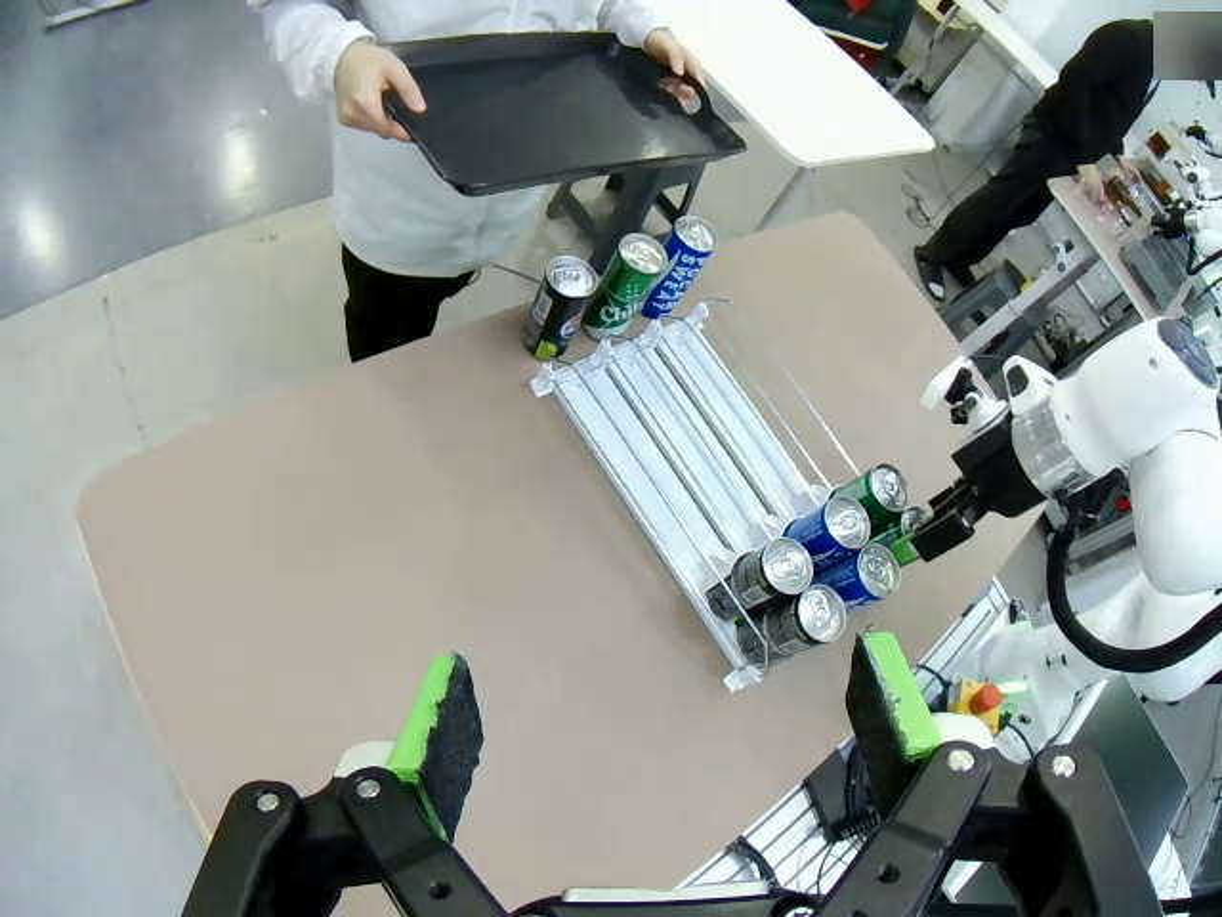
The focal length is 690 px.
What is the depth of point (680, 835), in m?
0.58
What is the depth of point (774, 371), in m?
0.85
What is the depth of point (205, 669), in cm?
50.3
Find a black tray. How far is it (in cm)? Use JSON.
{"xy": [537, 106], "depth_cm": 62.5}
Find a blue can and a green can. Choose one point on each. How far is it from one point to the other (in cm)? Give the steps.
Blue can: at (833, 533), depth ≈ 59.7 cm
Green can: at (881, 488), depth ≈ 64.3 cm
Gap across the image ≈ 7.6 cm
Depth gap = 64.3 - 59.7 = 4.6 cm
Total distance = sqrt(gap across the image^2 + depth gap^2) = sqrt(7.6^2 + 4.6^2) = 8.9 cm
